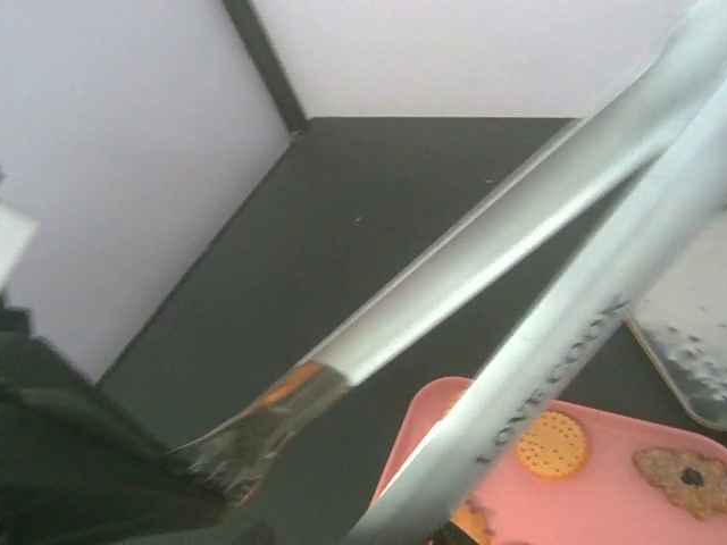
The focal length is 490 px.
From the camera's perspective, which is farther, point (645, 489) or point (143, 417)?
point (143, 417)

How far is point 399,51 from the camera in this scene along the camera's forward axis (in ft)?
2.113

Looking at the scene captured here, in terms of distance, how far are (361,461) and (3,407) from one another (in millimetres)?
303

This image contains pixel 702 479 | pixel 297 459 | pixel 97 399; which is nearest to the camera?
pixel 97 399

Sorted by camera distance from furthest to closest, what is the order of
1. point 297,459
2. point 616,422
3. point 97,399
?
1. point 297,459
2. point 616,422
3. point 97,399

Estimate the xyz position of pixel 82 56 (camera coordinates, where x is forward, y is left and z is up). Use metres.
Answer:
(0.542, 0.319, 0.246)

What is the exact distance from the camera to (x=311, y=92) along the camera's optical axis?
2.559 feet

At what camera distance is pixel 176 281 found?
70.3 cm

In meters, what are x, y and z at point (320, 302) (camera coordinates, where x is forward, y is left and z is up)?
(0.517, 0.045, -0.032)

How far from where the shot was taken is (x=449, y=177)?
1.897ft

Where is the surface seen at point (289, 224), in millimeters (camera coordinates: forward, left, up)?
(625, 95, 61)

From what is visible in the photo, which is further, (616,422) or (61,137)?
(61,137)

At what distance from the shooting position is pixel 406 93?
69.5 centimetres

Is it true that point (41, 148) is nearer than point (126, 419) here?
No

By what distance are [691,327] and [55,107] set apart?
2.114ft

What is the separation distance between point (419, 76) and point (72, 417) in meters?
0.625

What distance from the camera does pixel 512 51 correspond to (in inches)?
22.63

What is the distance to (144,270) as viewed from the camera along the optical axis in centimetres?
65.8

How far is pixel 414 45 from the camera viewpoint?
62.9 centimetres

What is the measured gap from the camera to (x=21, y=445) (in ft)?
0.411

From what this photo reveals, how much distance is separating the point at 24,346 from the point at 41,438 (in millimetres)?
26

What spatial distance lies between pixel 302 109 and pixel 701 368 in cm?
66.9

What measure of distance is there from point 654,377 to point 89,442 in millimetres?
364
